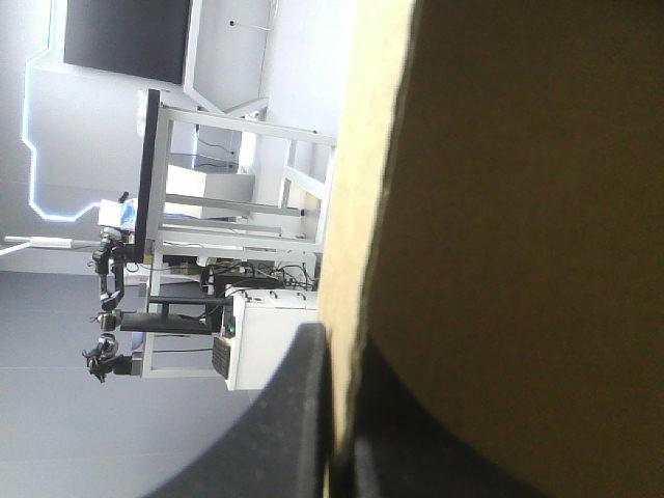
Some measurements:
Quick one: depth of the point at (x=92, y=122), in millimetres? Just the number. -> 4469
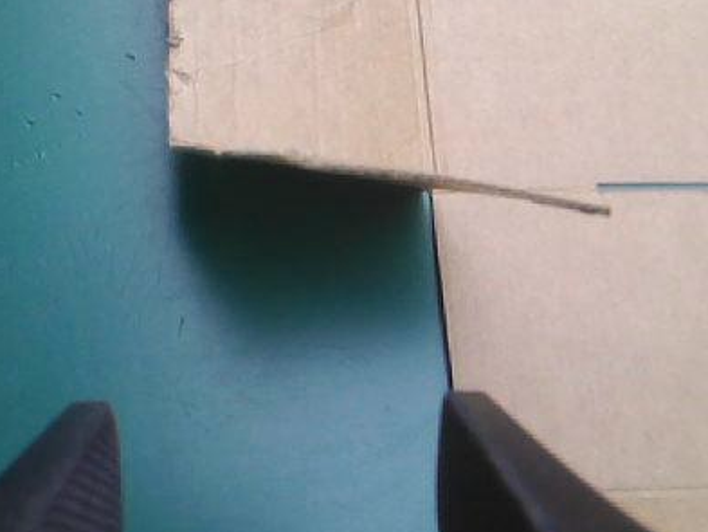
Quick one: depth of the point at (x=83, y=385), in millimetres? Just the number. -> 268
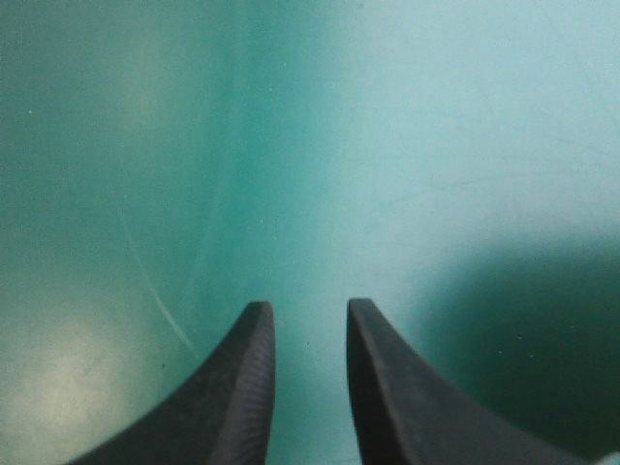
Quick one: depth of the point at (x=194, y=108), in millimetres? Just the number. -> 271
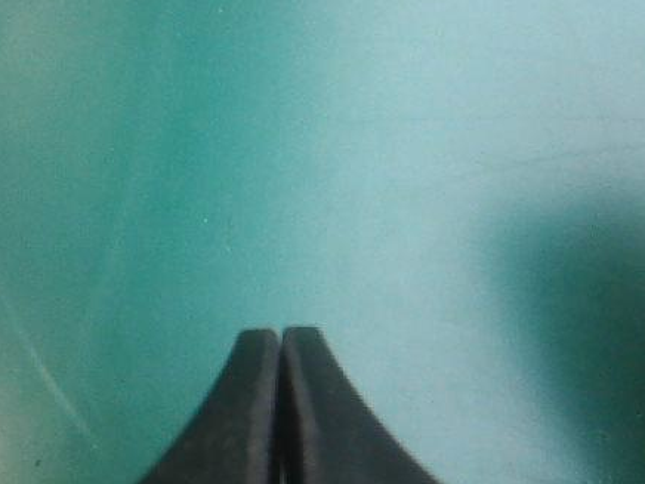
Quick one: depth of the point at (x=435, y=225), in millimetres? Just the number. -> 245
